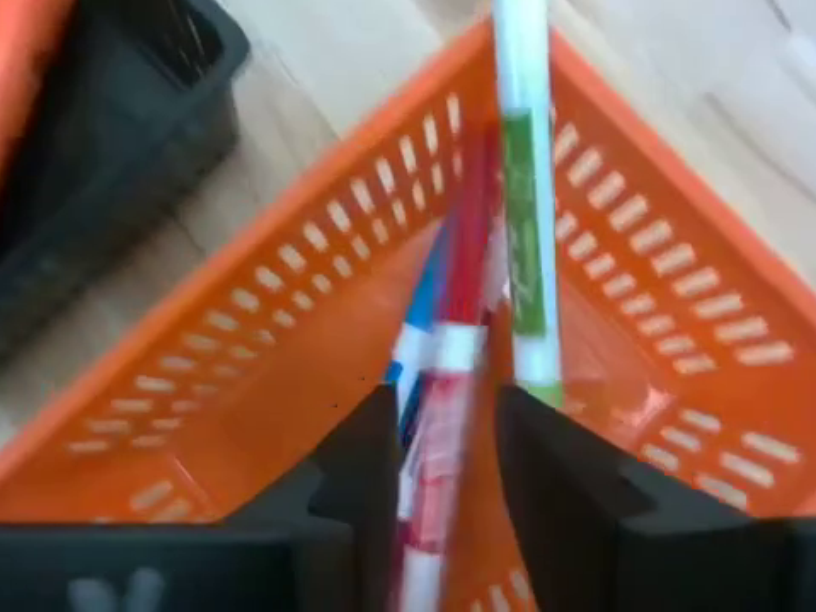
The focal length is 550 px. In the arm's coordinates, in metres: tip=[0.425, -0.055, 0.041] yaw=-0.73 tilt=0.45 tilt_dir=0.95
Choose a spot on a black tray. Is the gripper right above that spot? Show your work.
Black tray: pixel (132, 89)
Spot straight below the gripper: (441, 387)
Gap right in the picture: about -0.095 m
Gap up in the picture: about 0.092 m
Picture right, in the arm's axes = (cos(yaw), sin(yaw)) = (cos(-0.73), sin(-0.73)) = (0.745, -0.667)
Picture up, in the arm's axes = (-sin(yaw), cos(yaw)) = (0.667, 0.745)
Move = gap right * picture right + gap up * picture up = -0.095 * (0.745, -0.667) + 0.092 * (0.667, 0.745) = (-0.009, 0.132) m
New position = tip + move = (0.425, -0.055) + (-0.009, 0.132) = (0.416, 0.077) m
Distance to move = sqrt((-0.009)^2 + 0.132^2) = 0.132 m
Lined up (within 0.02 m)? 0.132 >= 0.02, so no
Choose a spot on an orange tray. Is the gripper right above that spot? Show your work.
Orange tray: pixel (723, 379)
Spot straight below the gripper: (441, 387)
Gap right in the picture: about 0.071 m
Gap up in the picture: about 0.003 m
Picture right, in the arm's axes = (cos(yaw), sin(yaw)) = (cos(-0.73), sin(-0.73)) = (0.745, -0.667)
Picture up, in the arm's axes = (-sin(yaw), cos(yaw)) = (0.667, 0.745)
Move = gap right * picture right + gap up * picture up = 0.071 * (0.745, -0.667) + 0.003 * (0.667, 0.745) = (0.055, -0.045) m
New position = tip + move = (0.425, -0.055) + (0.055, -0.045) = (0.480, -0.100) m
Distance to move = sqrt(0.055^2 + (-0.045)^2) = 0.071 m
Lined up (within 0.02 m)? 0.071 >= 0.02, so no
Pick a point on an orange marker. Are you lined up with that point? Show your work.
Orange marker: pixel (22, 23)
Spot straight below the gripper: (441, 387)
Gap right in the picture: about -0.120 m
Gap up in the picture: about 0.104 m
Picture right, in the arm's axes = (cos(yaw), sin(yaw)) = (cos(-0.73), sin(-0.73)) = (0.745, -0.667)
Picture up, in the arm's axes = (-sin(yaw), cos(yaw)) = (0.667, 0.745)
Move = gap right * picture right + gap up * picture up = -0.120 * (0.745, -0.667) + 0.104 * (0.667, 0.745) = (-0.020, 0.158) m
New position = tip + move = (0.425, -0.055) + (-0.020, 0.158) = (0.405, 0.103) m
Distance to move = sqrt((-0.020)^2 + 0.158^2) = 0.159 m
Lined up (within 0.02 m)? 0.159 >= 0.02, so no
